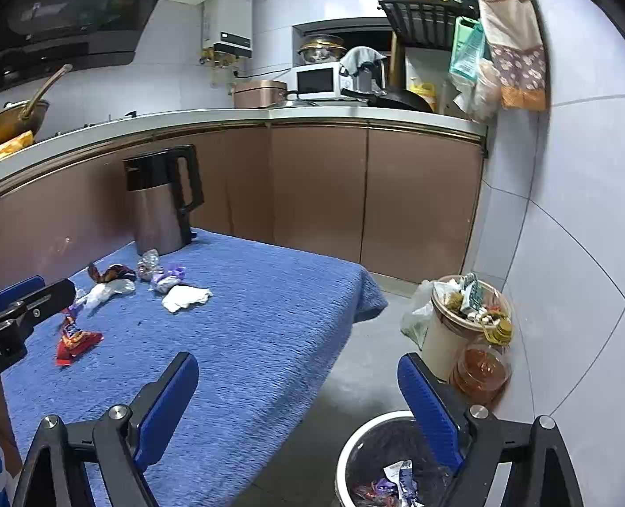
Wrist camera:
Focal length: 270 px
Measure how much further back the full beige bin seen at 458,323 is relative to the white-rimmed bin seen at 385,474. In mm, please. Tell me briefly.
Roughly 212 millimeters.

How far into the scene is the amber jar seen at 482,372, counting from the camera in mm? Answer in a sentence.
That's 542 millimeters.

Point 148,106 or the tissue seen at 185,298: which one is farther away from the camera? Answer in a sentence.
My answer is point 148,106.

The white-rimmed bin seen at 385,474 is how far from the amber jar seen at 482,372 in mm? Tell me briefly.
About 345 millimeters.

